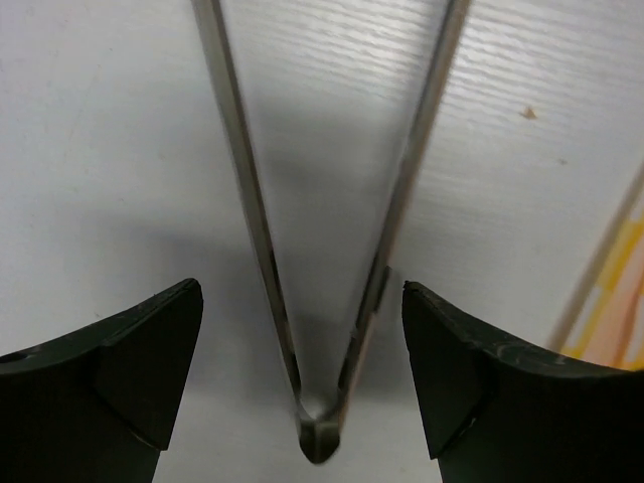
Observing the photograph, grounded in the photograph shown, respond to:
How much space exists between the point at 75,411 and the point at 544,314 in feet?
0.528

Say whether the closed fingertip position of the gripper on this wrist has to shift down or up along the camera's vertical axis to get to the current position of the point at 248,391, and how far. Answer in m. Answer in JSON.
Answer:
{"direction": "down", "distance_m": 0.052}

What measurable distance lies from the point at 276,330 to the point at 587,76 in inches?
5.78

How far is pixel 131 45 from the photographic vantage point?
0.447 ft

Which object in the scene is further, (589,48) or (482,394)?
(589,48)

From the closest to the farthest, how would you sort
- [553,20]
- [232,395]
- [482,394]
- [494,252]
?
[482,394] < [553,20] < [494,252] < [232,395]

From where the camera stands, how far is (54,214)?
16.1 cm

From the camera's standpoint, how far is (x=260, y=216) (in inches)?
6.06

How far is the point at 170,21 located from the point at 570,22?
0.130m

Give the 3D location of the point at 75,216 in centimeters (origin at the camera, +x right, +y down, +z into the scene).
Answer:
(-9.8, -1.2, 16.0)

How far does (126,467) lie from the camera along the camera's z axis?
0.092 m

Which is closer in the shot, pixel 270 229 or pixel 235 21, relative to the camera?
pixel 235 21

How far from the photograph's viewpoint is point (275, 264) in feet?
0.526

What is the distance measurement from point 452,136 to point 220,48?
0.281ft

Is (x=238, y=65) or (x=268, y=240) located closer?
(x=238, y=65)

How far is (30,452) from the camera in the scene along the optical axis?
64 mm

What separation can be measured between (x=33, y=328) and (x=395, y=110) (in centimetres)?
18.6

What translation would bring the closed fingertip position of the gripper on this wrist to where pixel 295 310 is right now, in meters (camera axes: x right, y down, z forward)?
(-0.003, 0.011, 0.017)

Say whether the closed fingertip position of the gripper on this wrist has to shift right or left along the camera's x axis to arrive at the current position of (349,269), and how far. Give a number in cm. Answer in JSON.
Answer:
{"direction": "right", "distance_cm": 1.9}

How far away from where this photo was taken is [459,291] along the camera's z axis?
157mm

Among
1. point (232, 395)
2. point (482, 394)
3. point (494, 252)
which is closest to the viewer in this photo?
point (482, 394)

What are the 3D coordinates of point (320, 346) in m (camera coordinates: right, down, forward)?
(0.003, 0.044, 0.172)

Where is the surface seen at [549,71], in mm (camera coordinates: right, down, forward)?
(77, -57, 129)

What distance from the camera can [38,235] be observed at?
0.541 ft

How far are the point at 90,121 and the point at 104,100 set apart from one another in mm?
10

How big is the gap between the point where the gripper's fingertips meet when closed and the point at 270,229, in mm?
27

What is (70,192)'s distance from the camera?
0.515ft
